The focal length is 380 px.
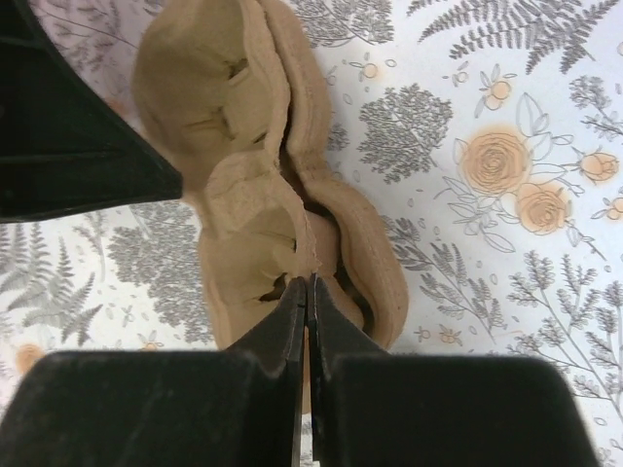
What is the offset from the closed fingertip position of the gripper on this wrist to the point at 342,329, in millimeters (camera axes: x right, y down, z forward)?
(9, 3, -57)

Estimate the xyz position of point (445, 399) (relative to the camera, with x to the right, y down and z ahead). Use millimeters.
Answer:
(11, 13, 31)

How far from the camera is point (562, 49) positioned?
0.721ft

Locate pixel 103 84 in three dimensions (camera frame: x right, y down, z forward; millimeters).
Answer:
(-164, -121, 298)

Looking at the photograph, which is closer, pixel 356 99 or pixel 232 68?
pixel 232 68

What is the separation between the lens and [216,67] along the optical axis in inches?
8.59

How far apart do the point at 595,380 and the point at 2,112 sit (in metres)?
0.334

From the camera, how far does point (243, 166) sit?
0.596ft

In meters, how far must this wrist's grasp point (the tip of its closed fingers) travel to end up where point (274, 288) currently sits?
0.052

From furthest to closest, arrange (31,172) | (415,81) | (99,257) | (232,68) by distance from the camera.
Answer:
(99,257) → (415,81) → (232,68) → (31,172)

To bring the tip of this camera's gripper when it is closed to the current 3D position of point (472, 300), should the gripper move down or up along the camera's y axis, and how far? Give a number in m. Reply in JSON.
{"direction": "down", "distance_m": 0.022}

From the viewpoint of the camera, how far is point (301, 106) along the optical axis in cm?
17.4

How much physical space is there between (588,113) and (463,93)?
7.1 centimetres

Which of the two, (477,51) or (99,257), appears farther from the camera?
(99,257)

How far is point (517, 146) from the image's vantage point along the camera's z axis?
232mm

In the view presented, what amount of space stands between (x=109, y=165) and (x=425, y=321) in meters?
0.209

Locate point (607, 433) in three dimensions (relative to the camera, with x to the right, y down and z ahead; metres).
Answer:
(0.187, 0.124, 0.239)

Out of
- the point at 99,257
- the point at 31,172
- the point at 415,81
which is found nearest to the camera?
the point at 31,172

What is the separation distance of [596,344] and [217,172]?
24.8 centimetres

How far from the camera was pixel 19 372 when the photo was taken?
0.367 metres

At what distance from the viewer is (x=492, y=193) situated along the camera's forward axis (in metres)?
0.239

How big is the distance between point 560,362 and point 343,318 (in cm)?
21.3

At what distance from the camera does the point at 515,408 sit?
0.031 meters

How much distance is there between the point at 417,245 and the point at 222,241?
130mm

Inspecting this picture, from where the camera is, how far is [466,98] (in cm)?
23.6

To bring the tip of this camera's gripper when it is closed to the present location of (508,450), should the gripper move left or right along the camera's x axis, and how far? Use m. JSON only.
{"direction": "right", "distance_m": 0.016}

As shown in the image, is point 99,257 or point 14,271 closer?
point 99,257
